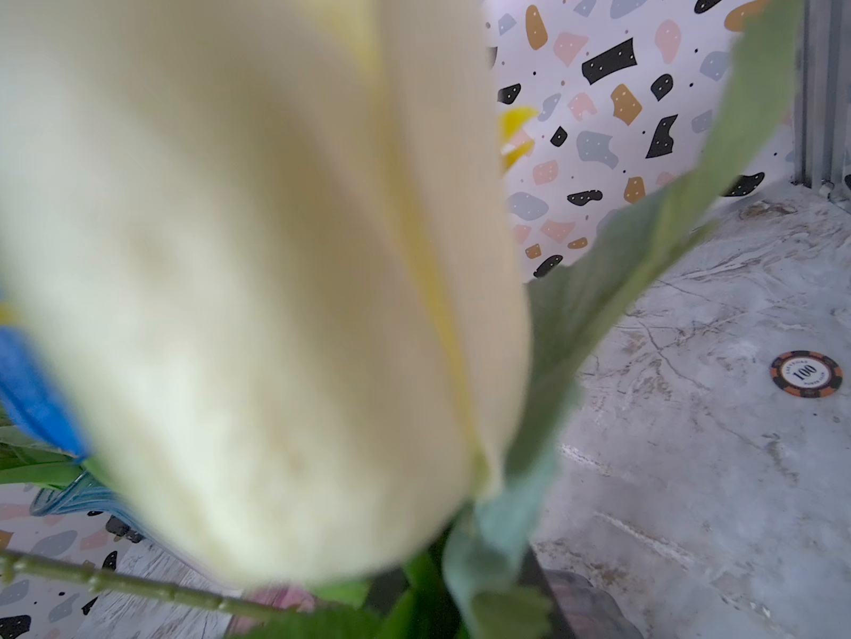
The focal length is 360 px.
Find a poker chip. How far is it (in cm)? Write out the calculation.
Position in the image: (806, 374)
Opposite edges: (806, 350), (806, 397)
Apparent span = 397 − 350 = 47 px
Actual span ≈ 3.7 cm
Depth = focal length × actual span / apparent span = 360 × 3.7 / 47 = 28.3 cm
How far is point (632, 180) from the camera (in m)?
0.44
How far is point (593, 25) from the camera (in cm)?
35.8
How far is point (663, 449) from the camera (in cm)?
29.1
